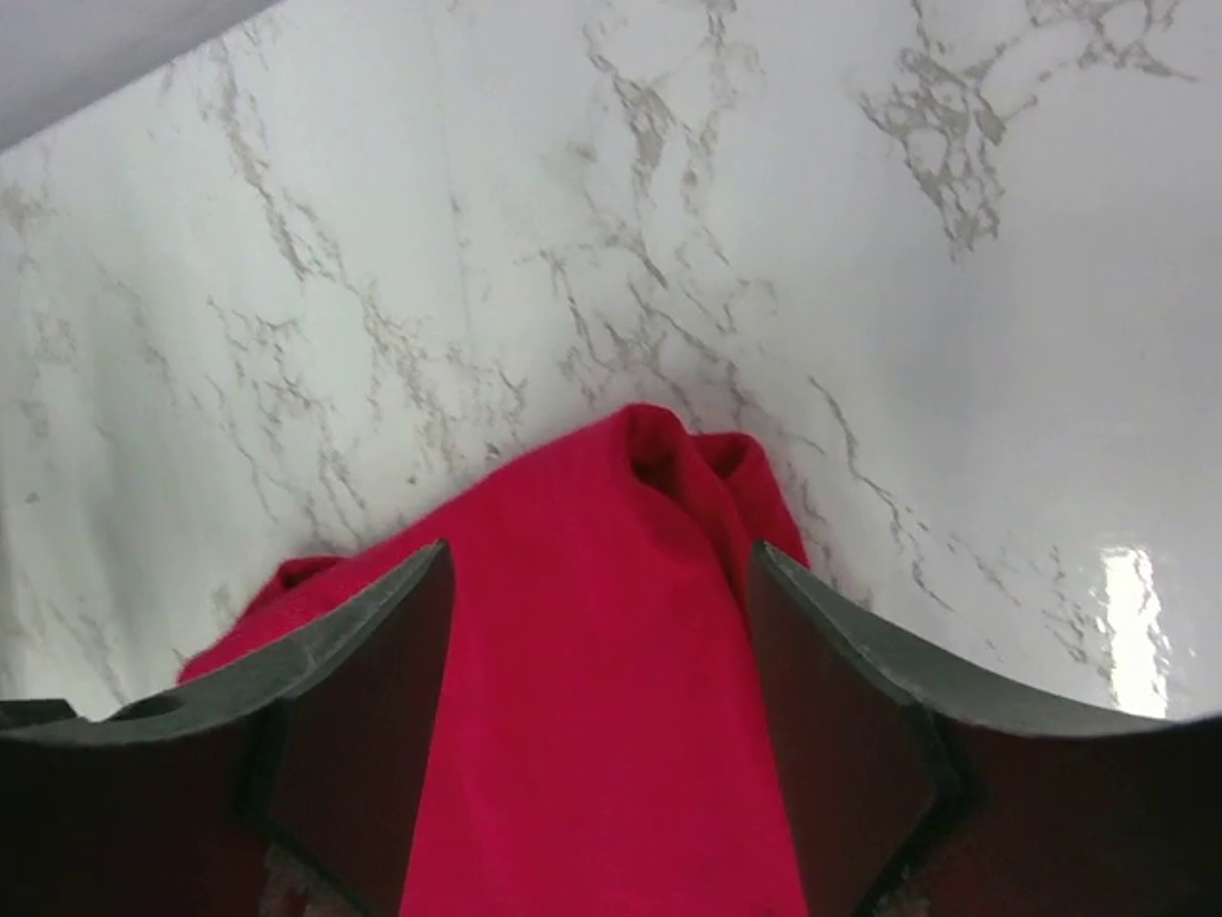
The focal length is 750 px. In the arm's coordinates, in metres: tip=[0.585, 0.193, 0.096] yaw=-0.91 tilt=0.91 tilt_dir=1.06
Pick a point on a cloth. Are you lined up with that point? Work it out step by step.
Cloth: at (600, 782)
Spot straight below the gripper: (704, 523)
Error right in the image ~ -0.035 m
Error up in the image ~ -0.083 m
Image right, in the arm's axes = (cos(yaw), sin(yaw)) = (cos(-0.91), sin(-0.91)) = (0.614, -0.790)
Image up, in the arm's axes = (-sin(yaw), cos(yaw)) = (0.790, 0.614)
Move = error right * image right + error up * image up = -0.035 * (0.614, -0.790) + (-0.083) * (0.790, 0.614) = (-0.087, -0.023) m
Goal = tip + move = (0.585, 0.193) + (-0.087, -0.023) = (0.498, 0.170) m
Distance to move = sqrt((-0.087)**2 + (-0.023)**2) = 0.090 m
Lined up (within 0.02 m)? 0.090 >= 0.02, so no
